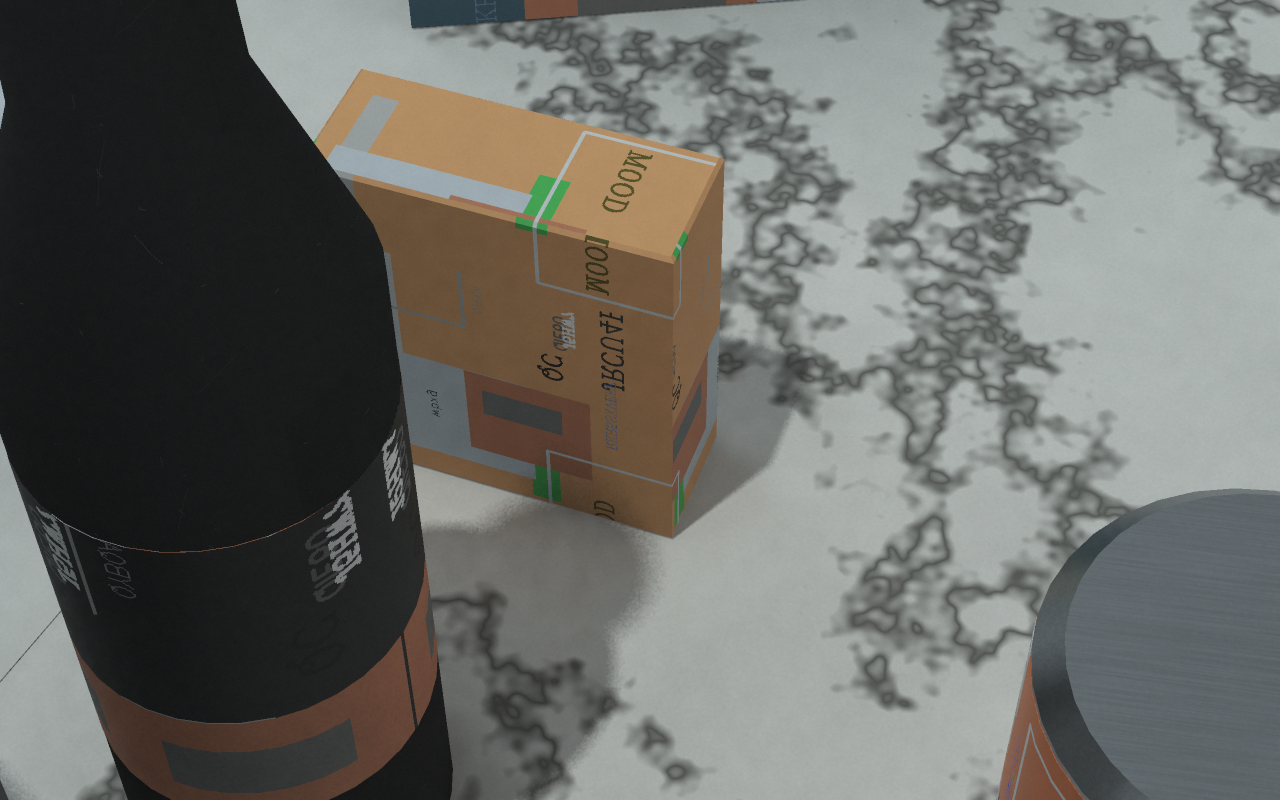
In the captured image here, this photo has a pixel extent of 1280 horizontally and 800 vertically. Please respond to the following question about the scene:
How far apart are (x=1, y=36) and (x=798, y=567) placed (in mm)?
231

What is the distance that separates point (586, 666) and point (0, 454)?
0.136 metres

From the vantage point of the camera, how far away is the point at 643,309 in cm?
42.2

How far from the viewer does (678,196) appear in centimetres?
42.0

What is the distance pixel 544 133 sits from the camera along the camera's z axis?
1.414ft

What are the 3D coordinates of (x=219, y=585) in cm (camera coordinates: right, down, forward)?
(-6.1, 2.7, 33.7)

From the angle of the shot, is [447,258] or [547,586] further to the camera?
[547,586]

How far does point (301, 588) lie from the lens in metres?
0.345

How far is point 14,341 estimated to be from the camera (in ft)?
1.023

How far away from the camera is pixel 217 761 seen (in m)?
0.374

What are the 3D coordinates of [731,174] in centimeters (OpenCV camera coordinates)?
(2.1, -5.3, 54.2)

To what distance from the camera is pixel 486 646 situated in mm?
457

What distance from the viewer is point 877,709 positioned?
1.467 ft

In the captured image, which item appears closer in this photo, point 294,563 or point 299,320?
point 299,320

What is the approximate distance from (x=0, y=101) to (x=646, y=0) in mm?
183

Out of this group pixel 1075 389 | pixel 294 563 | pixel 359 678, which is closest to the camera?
pixel 294 563

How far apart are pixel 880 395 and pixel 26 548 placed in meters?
0.182
